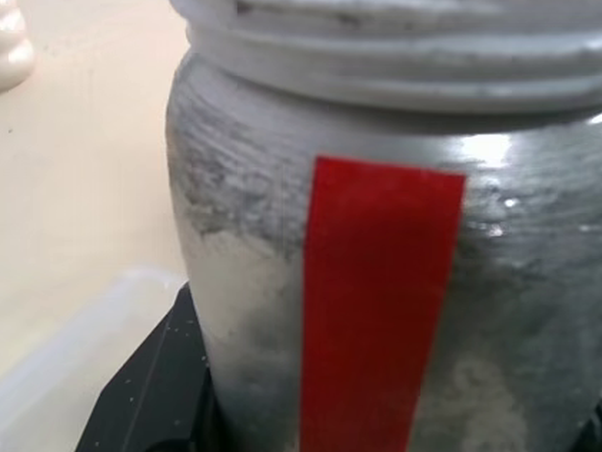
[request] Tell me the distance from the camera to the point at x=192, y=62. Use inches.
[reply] 2.4
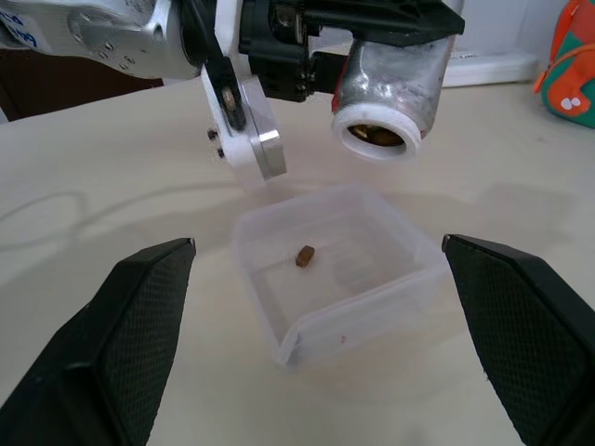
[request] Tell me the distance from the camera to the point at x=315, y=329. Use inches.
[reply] 7.6
